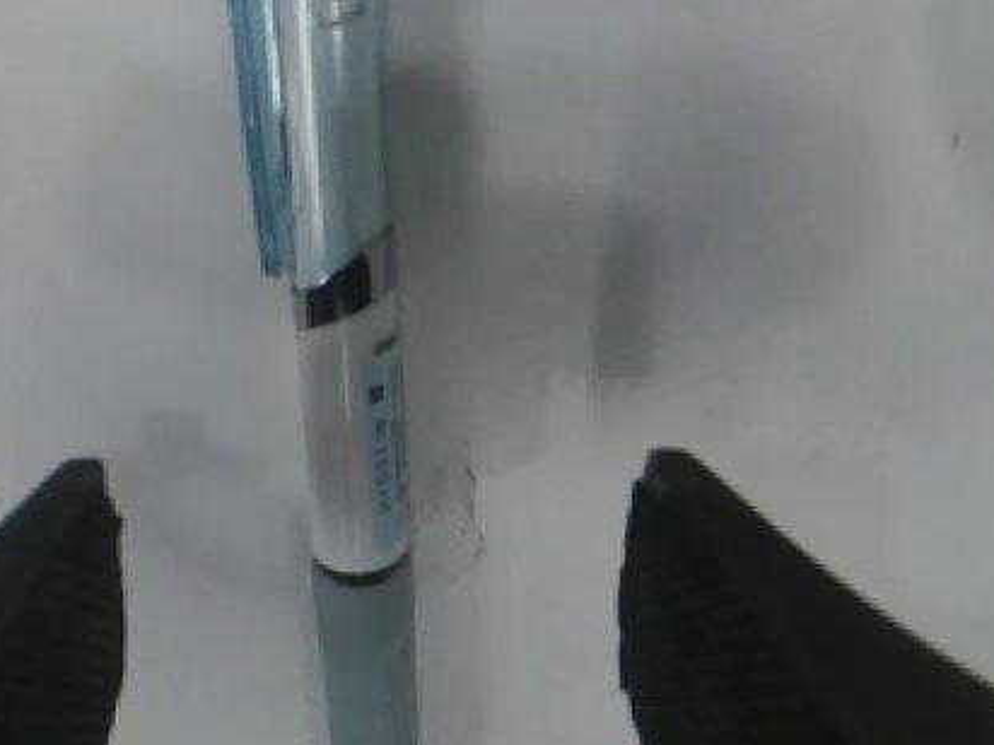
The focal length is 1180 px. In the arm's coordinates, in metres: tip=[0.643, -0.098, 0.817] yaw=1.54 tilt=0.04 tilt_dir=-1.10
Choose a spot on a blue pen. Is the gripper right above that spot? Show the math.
Blue pen: pixel (336, 290)
Spot straight below the gripper: (366, 417)
Error right in the image: about -0.002 m
Error up in the image: about 0.016 m
Image right, in the arm's axes = (cos(yaw), sin(yaw)) = (cos(1.54), sin(1.54)) = (0.031, 1.000)
Image up, in the arm's axes = (-sin(yaw), cos(yaw)) = (-1.000, 0.031)
Move = error right * image right + error up * image up = -0.002 * (0.031, 1.000) + 0.016 * (-1.000, 0.031) = (-0.016, -0.002) m
Target = tip + move = (0.643, -0.098) + (-0.016, -0.002) = (0.627, -0.100) m
Distance to move = sqrt((-0.016)^2 + (-0.002)^2) = 0.016 m
Lined up (within 0.02 m)? 0.016 < 0.02, so yes
